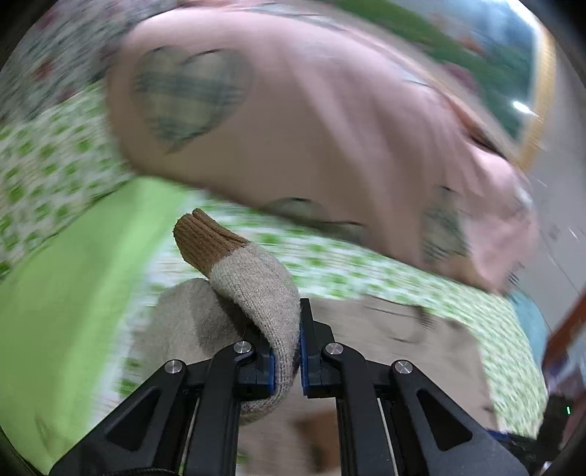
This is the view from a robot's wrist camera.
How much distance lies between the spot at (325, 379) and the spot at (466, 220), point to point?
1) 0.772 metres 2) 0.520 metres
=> 2
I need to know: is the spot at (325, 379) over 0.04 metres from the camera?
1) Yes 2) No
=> 1
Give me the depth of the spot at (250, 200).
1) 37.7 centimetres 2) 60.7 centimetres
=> 1
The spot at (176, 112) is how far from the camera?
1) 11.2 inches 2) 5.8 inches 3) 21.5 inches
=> 1
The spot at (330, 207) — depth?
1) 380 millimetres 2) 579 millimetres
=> 1
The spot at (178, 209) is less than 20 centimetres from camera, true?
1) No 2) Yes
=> 1
